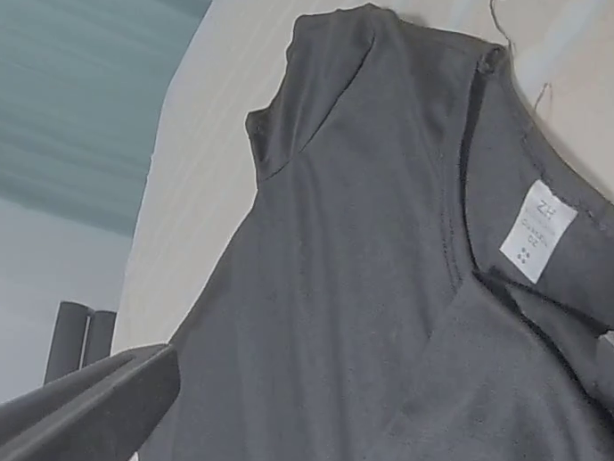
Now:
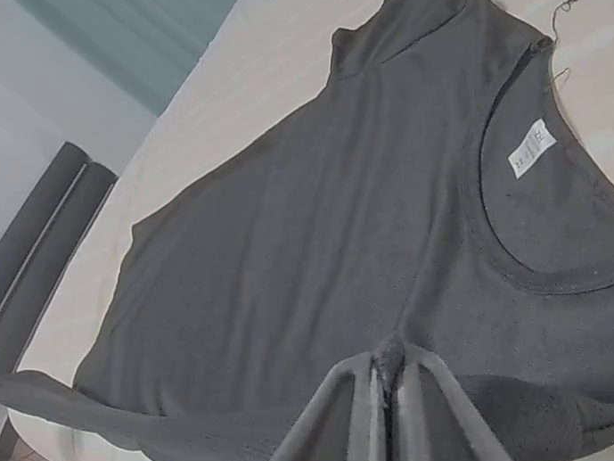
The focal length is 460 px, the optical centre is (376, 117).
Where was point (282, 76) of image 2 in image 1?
[217, 183]
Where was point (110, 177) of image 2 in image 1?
[112, 326]
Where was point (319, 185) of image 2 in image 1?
[289, 332]
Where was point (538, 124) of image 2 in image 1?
[537, 188]
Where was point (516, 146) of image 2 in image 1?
[511, 230]
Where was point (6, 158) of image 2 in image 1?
[9, 343]
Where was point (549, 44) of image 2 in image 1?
[502, 54]
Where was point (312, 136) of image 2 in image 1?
[263, 261]
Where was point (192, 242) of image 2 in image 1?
[191, 418]
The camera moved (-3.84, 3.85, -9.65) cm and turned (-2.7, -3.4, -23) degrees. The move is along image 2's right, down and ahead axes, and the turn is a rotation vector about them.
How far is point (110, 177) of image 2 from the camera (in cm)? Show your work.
Match in image 1: (112, 326)
Lens distortion: too large to triangulate
Estimated depth ~ 222.0 cm
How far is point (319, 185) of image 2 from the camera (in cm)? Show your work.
Match in image 1: (289, 332)
Lens distortion: too large to triangulate
Estimated depth ~ 38.6 cm
